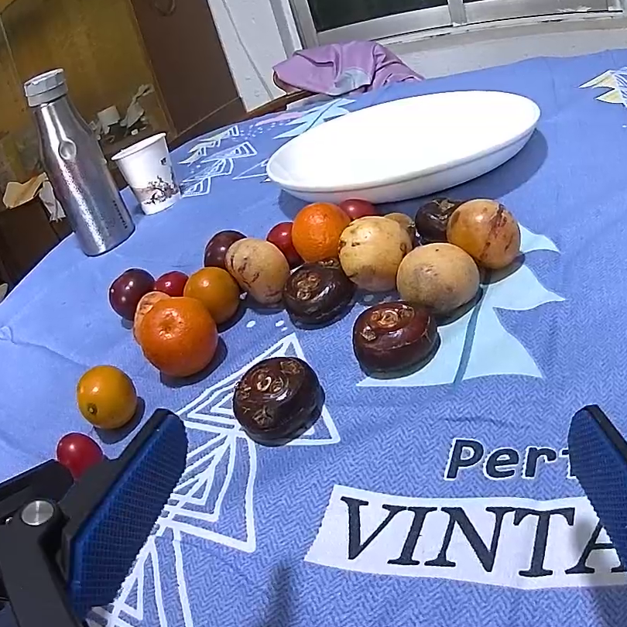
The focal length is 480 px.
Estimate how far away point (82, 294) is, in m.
0.401
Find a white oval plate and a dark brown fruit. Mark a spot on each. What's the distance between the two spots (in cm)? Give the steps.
White oval plate: at (412, 146), depth: about 47.2 cm
Dark brown fruit: at (395, 335), depth: about 22.6 cm
Offset in the image plane: about 16.3 cm
Depth offset = 47.2 - 22.6 = 24.6 cm
Distance = sqrt(offset in the image plane^2 + depth offset^2) = sqrt(16.3^2 + 24.6^2) = 29.5 cm
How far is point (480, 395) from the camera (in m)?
0.203
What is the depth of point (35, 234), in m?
1.408
